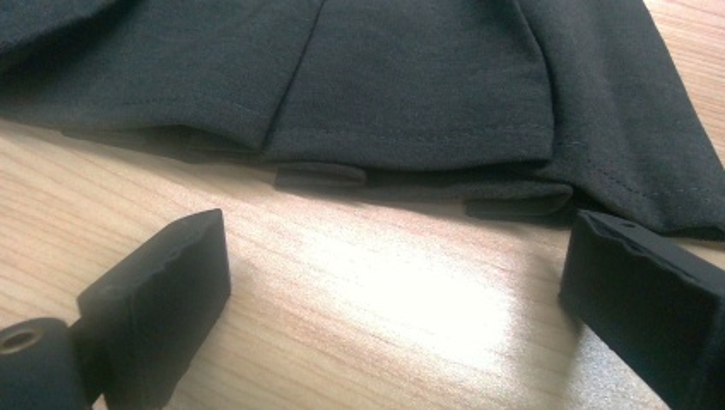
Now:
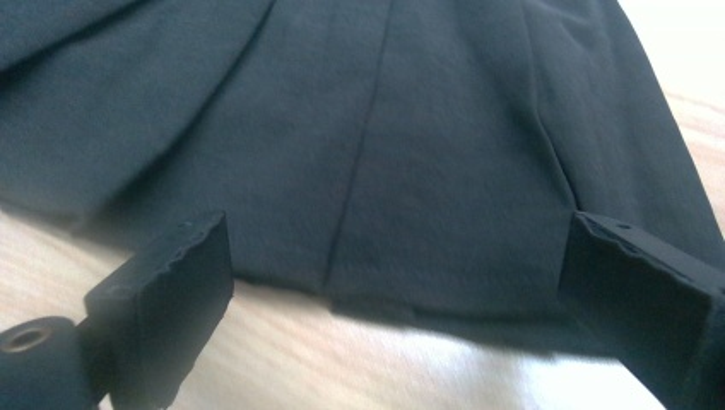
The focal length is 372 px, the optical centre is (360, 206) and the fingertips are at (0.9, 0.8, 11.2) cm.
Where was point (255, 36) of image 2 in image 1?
out of view
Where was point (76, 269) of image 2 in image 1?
out of view
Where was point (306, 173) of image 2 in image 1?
[253, 42]
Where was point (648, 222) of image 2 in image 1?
[621, 99]
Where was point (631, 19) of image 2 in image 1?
out of view
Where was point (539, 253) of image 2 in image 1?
[505, 108]
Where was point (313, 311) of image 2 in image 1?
[254, 186]
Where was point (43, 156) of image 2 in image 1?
out of view
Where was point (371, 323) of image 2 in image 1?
[320, 197]
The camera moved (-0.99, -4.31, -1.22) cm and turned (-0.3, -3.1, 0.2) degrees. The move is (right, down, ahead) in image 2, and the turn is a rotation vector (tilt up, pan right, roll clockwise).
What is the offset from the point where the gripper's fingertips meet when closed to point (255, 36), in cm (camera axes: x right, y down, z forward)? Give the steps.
Match in image 1: out of view, so can't triangulate
Depth by eye ≈ 18.0 cm
Right of the camera = (x − centre x) × depth ÷ focal length = (255 − 360) × 18.0 ÷ 372 = -5.1 cm
Down from the camera = (y − centre y) × depth ÷ focal length = (36 − 206) × 18.0 ÷ 372 = -8.2 cm
From the fingertips = (right, down, depth) − fingertips = (-5.1, -8.2, 18.0) − (0.9, 0.8, 11.2) = (-6.0, -9.0, 6.8) cm
Between the fingers? no
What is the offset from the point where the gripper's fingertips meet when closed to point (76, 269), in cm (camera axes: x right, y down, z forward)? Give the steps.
Match in image 1: out of view, so can't triangulate
Depth by eye ≈ 14.1 cm
Right of the camera = (x − centre x) × depth ÷ focal length = (76 − 360) × 14.1 ÷ 372 = -10.8 cm
Down from the camera = (y − centre y) × depth ÷ focal length = (269 − 206) × 14.1 ÷ 372 = 2.4 cm
From the fingertips = (right, down, depth) − fingertips = (-10.8, 2.4, 14.1) − (0.9, 0.8, 11.2) = (-11.7, 1.6, 2.9) cm
Between the fingers? no
